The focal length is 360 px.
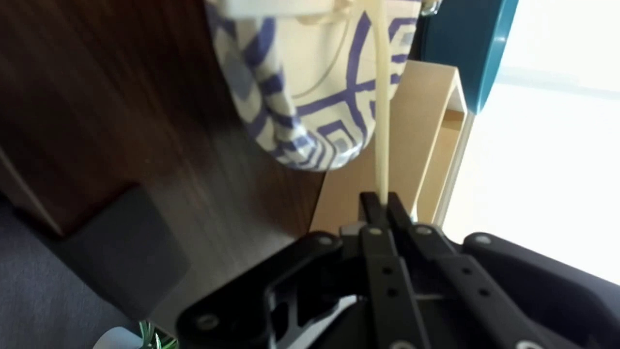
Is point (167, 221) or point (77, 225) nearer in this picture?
point (77, 225)

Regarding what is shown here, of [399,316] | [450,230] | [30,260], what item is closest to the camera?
[399,316]

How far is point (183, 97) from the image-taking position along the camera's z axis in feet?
0.392

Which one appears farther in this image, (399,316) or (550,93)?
(550,93)

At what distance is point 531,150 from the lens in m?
0.941

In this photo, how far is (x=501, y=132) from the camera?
3.178 ft

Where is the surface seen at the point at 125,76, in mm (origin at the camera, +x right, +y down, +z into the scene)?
(-52, -28, 100)

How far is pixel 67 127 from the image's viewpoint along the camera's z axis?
9.0 centimetres

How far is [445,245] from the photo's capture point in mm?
117

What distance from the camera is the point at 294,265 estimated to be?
0.344 ft

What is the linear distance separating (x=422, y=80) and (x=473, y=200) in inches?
35.46

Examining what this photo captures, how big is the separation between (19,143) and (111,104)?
0.94 inches

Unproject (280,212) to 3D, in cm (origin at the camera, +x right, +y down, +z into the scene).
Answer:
(-1.9, 2.0, 20.3)

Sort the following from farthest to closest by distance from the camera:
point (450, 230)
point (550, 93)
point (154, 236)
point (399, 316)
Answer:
point (450, 230), point (550, 93), point (154, 236), point (399, 316)

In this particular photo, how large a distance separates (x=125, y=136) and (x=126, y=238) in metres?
0.032

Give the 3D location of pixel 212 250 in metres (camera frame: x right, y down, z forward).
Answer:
(-0.044, 0.033, 0.159)

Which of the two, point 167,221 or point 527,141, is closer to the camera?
point 167,221

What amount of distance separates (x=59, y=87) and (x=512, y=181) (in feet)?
3.497

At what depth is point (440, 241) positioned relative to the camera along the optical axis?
0.121 meters

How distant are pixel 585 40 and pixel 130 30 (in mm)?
1100

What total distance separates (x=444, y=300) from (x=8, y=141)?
0.112 metres

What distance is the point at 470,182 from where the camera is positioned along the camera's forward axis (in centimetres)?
101.0

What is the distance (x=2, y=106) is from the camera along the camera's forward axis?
7.7 cm
